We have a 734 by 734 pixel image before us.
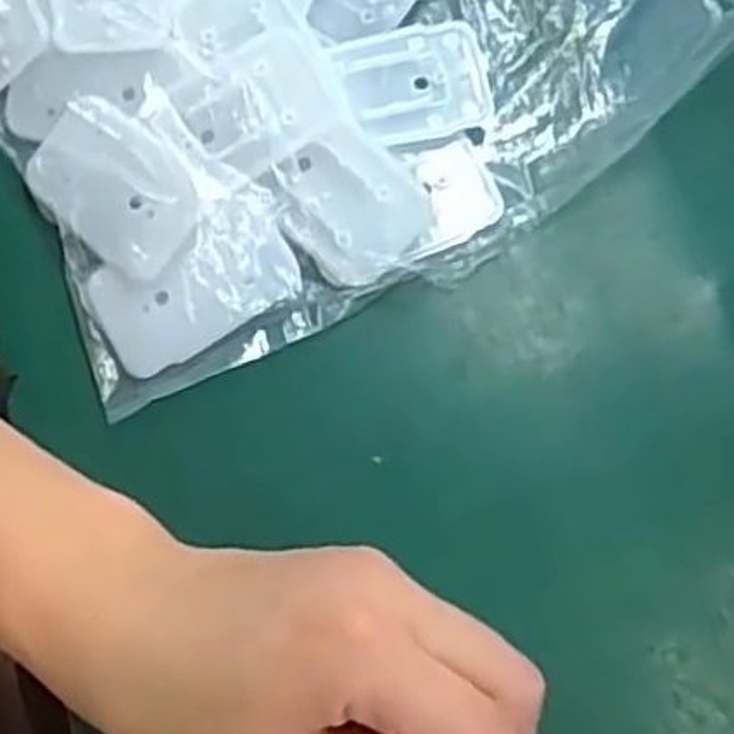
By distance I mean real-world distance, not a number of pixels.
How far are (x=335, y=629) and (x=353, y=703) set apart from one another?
0.017m

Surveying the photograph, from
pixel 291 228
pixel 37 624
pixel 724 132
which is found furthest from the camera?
pixel 724 132

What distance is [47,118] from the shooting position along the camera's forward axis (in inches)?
15.26

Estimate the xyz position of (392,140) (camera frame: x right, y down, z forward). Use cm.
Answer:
(0.9, -8.1, 38.7)

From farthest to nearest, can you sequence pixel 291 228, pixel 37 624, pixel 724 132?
pixel 724 132 → pixel 291 228 → pixel 37 624

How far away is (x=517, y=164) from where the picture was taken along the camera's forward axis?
0.395 m

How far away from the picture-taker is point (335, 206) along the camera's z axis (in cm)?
37.5

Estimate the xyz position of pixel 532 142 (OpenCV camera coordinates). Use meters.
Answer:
(0.060, -0.082, 0.397)

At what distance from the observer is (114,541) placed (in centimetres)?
28.1

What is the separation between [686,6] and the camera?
0.411 meters

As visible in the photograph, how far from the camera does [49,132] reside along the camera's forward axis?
1.263ft

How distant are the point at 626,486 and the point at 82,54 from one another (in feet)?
0.794

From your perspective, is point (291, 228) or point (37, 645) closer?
point (37, 645)

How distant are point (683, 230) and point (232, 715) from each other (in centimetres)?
23.7

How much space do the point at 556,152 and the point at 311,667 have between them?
8.70 inches

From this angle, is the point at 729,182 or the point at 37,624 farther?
the point at 729,182

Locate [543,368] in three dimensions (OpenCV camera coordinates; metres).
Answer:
(0.060, 0.000, 0.378)

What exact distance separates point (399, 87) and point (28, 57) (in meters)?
0.135

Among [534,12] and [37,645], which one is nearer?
[37,645]

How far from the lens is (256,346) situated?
372 millimetres

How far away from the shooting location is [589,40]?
405 mm

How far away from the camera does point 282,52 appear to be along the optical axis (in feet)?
1.230

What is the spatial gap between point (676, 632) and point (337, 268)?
160 mm
